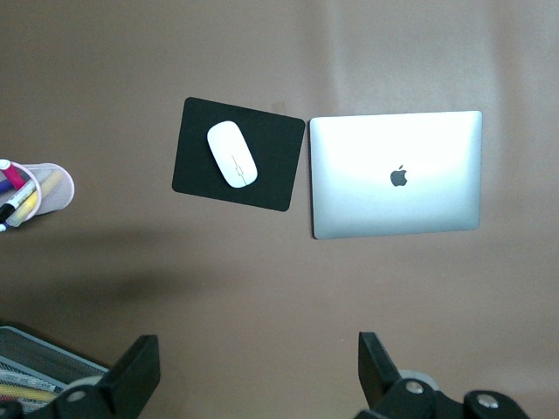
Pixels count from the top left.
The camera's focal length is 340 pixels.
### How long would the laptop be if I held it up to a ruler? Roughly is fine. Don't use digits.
thirty centimetres

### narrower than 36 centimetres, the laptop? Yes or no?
yes

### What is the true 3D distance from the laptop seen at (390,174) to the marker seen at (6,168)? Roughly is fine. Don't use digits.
fifty-nine centimetres

